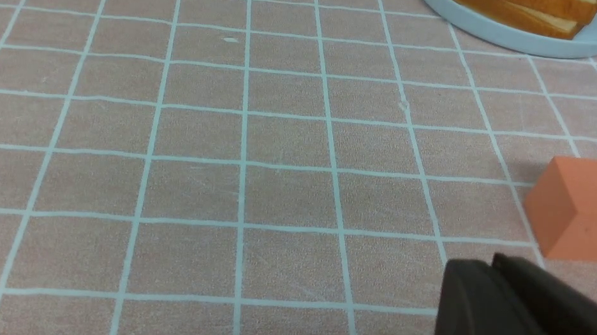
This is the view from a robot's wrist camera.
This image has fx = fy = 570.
> Distance between the surface at (x=523, y=86) and the orange cube near (x=580, y=211) please
[millimetres] Roughly is fine. Number only.
154
> Report the depth value at the surface at (x=582, y=81). [millimetres] Roughly is fine. Number only.
422
> Find the depth of the orange cube near (x=580, y=211). [millimetres] Roughly is fine. Number only.
274
> Tell which is farther away: the surface at (x=340, y=122) or the surface at (x=360, y=31).
surface at (x=360, y=31)
> 800 mm: is the surface at (x=328, y=79) farther than that from the camera? Return a boolean.
False
